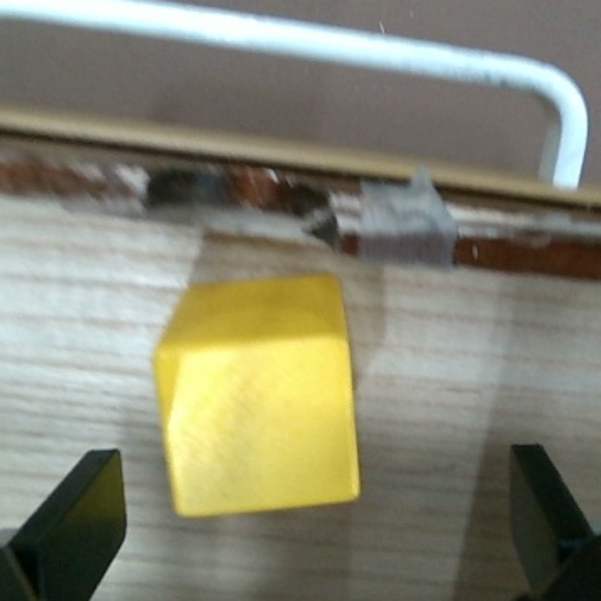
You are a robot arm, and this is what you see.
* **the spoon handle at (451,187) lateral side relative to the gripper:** No spoon handle in this image.
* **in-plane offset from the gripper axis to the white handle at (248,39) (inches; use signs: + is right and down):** [-0.6, -4.1]
